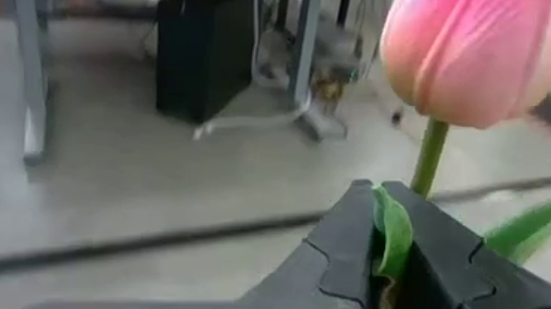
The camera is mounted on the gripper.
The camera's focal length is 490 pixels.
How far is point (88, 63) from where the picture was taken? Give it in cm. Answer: That's 270.4 centimeters.
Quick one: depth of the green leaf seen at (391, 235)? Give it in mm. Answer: Close to 82 millimeters.
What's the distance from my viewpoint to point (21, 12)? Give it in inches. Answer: I'd estimate 74.4 inches.
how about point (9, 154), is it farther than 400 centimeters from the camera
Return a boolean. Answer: False
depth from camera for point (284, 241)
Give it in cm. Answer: Its depth is about 172.9 centimeters.
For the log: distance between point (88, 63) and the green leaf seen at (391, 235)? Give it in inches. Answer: Approximately 112.5 inches.
